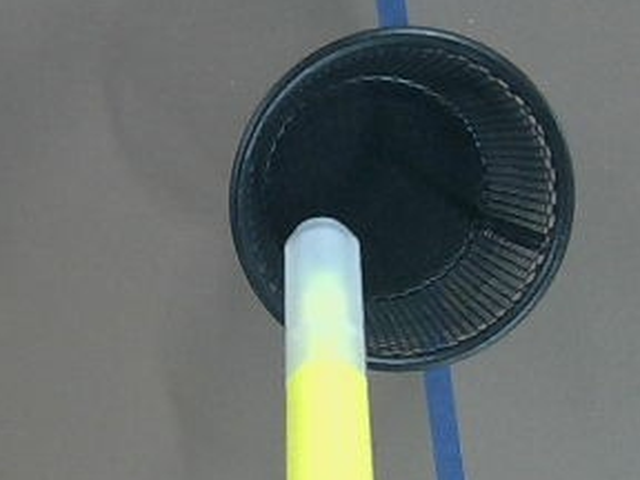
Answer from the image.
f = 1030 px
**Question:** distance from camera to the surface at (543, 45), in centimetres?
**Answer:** 36.6 centimetres

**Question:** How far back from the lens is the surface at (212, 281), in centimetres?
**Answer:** 37.1 centimetres

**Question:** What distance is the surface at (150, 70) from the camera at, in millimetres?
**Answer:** 363 millimetres

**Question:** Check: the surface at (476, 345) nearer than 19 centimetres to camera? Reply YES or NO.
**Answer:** NO

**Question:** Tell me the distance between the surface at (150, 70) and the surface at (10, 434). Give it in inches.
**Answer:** 5.6 inches

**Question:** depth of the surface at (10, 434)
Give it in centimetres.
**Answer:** 37.4 centimetres

